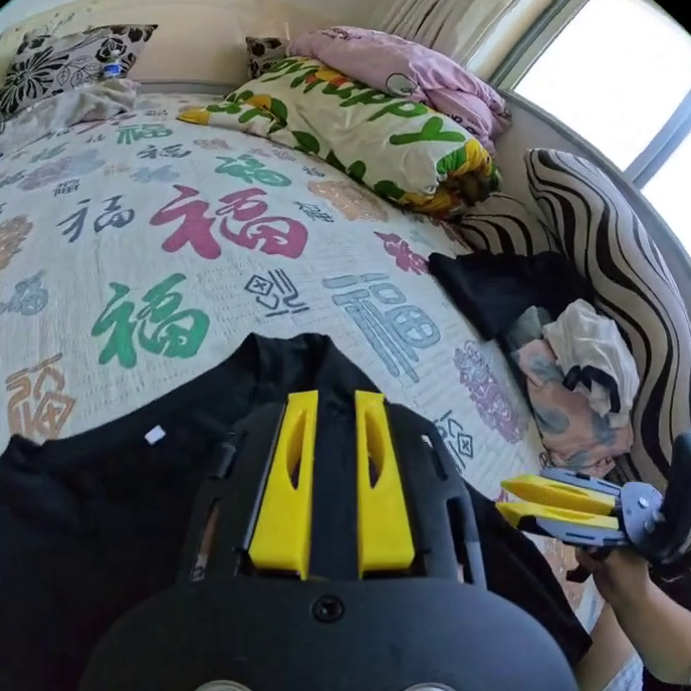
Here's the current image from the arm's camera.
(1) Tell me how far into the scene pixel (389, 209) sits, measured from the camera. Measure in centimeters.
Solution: 63.6 centimeters
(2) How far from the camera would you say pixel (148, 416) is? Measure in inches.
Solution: 6.5 inches
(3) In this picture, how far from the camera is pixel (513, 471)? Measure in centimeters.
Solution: 29.8 centimeters
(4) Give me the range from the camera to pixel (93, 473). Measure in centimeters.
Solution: 12.5 centimeters
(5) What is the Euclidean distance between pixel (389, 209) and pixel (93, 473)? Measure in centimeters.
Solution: 70.3 centimeters
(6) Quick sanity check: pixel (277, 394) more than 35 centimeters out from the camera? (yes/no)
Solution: no
